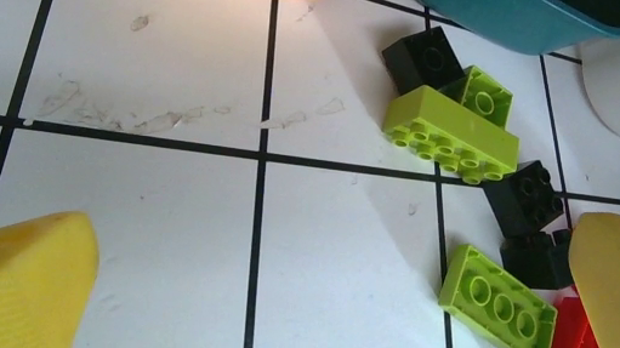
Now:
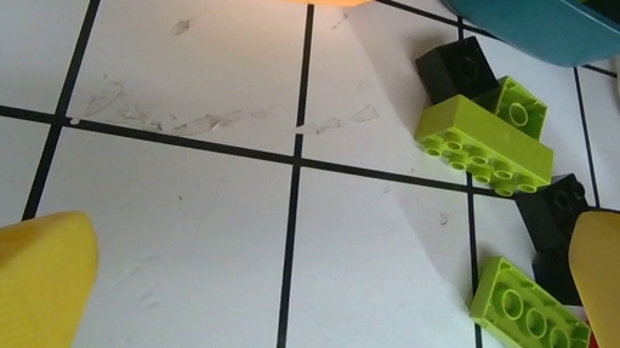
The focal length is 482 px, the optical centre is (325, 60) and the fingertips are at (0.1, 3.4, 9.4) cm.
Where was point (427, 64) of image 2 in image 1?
[393, 55]
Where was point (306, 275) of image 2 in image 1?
[273, 271]
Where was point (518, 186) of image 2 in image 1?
[485, 174]
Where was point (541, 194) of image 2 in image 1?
[508, 181]
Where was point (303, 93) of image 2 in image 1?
[268, 87]
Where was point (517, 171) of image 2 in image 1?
[483, 159]
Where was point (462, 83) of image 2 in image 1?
[428, 73]
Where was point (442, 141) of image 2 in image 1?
[408, 131]
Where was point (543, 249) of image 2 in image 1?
[511, 235]
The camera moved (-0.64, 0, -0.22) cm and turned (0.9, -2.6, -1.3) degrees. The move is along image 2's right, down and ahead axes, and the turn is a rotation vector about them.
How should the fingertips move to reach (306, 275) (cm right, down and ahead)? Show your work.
In image 1: (273, 271)
Lens distortion: small
Corrected for the turn = (273, 271) rotated by (-0.9, 2.6, 1.3) degrees = (290, 278)
Parallax in x = 290 − 306 = -16 px
Pixels from centre = 290 − 325 = -35 px
Depth = (focal length × move right − pixels from centre × move ahead) / parallax = (482 × (-0.64) − (-35) × (-0.22)) / (-16) = (-308.48 − 7.7) / (-16) = -316.18 / (-16) = 19.8 cm
Right of the camera = (x − centre x) × depth / focal length = (306 − 325) × 19.8 / 482 = -0.8 cm
Down from the camera = (y − centre y) × depth / focal length = (275 − 60) × 19.8 / 482 = 8.8 cm
Offset = (right, down, depth) − fingertips = (-0.8, 8.8, 19.8) − (0.1, 3.4, 9.4) = (-0.9, 5.4, 10.4) cm
Between the fingers? no
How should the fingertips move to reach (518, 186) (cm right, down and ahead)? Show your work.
In image 1: (485, 174)
Lens distortion: small, but the point shifts too little to triangulate reliably
Estimated depth ≈ 24.1 cm
Right of the camera ≈ 9.8 cm
Down from the camera ≈ 6.3 cm
Offset = (right, down, depth) − fingertips = (9.8, 6.3, 24.1) − (0.1, 3.4, 9.4) = (9.7, 2.9, 14.7) cm
Between the fingers? no
